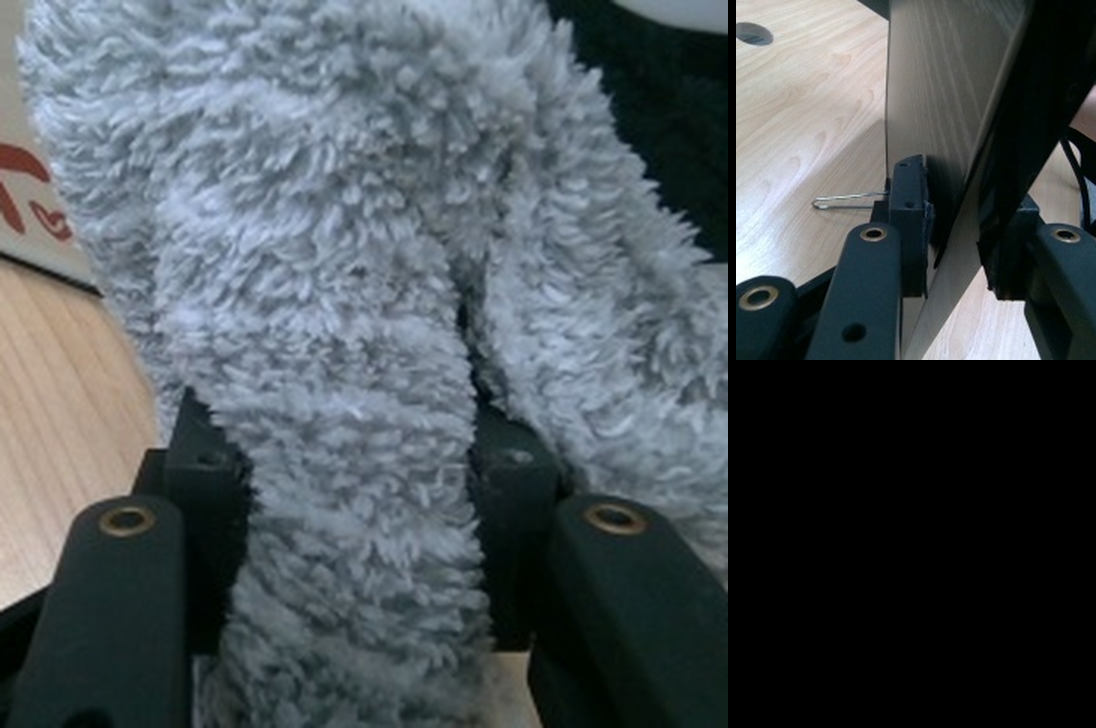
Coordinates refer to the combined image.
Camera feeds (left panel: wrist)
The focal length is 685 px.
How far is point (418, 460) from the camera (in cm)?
7.6
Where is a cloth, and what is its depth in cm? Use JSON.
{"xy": [349, 314], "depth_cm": 7.6}
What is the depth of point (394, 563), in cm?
7.5
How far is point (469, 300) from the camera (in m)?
0.08
